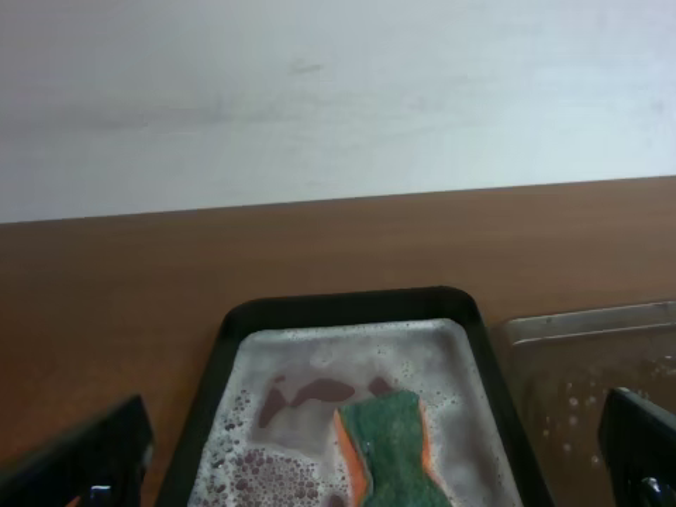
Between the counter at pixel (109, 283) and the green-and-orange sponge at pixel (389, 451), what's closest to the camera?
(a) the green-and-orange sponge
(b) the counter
a
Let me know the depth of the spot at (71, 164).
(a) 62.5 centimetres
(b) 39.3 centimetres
a
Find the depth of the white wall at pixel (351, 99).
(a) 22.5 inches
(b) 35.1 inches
a
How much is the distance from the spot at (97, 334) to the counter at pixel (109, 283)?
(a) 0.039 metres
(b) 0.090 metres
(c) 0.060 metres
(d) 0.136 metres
b
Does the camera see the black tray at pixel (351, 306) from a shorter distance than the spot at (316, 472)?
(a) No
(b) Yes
a
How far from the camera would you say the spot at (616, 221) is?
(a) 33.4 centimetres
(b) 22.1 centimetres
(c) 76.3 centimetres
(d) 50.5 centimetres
d
